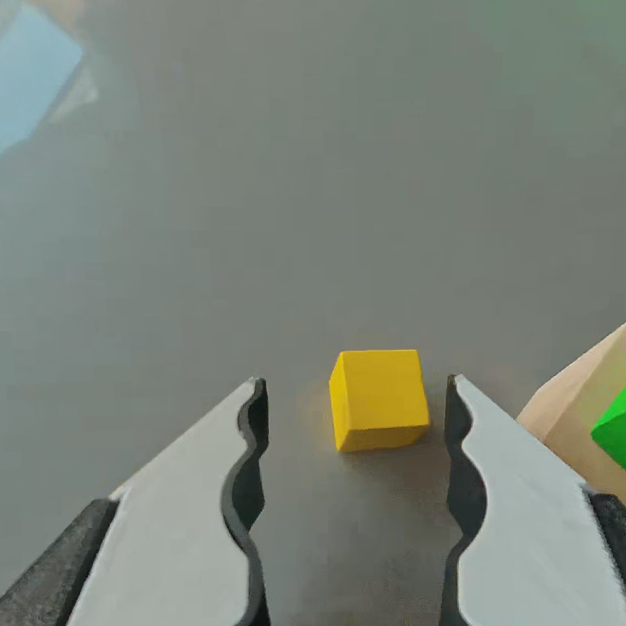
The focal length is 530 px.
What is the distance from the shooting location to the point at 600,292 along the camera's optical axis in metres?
0.215

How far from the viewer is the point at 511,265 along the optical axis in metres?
0.216

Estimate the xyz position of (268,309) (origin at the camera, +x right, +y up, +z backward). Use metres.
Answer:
(-0.014, -0.002, -0.192)

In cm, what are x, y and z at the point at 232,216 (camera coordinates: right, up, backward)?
(-2.7, 3.1, -21.1)

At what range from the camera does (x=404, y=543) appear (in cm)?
15.4

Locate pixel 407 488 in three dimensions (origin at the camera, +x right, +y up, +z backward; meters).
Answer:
(0.032, -0.059, -0.163)

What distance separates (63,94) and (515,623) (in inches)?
9.18

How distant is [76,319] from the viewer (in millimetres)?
182

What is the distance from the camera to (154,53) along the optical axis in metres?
0.246

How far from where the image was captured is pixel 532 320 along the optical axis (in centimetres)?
20.4

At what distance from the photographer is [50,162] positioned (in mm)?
212

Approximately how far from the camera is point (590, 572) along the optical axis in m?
0.068

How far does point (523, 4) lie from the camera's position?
30.0 cm
